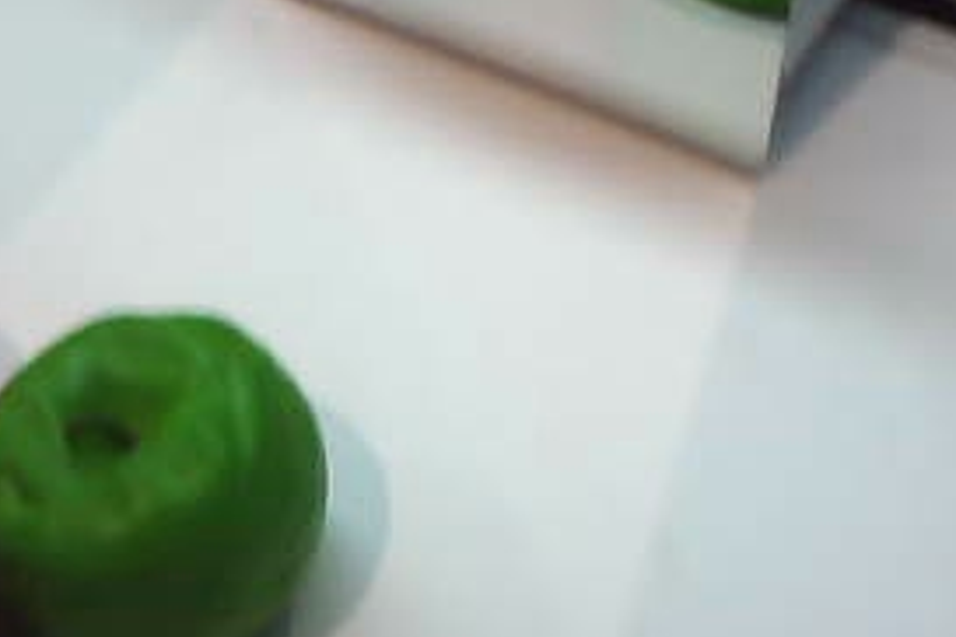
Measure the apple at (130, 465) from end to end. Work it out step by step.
Actual span: about 8.4 cm
Edges: (36, 357), (274, 628)
Span in the image = sqrt((274 - 36)^2 + (628 - 357)^2) = 361 px
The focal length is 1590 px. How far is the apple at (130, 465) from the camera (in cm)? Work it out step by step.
Depth = focal length * actual span / span in the image = 1590 * 8.4 / 361 = 37.0 cm
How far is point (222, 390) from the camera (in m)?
0.363
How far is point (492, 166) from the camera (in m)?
0.484
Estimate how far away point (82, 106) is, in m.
0.510
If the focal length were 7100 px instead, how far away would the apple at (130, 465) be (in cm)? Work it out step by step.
Depth = focal length * actual span / span in the image = 7100 * 8.4 / 361 = 165.2 cm
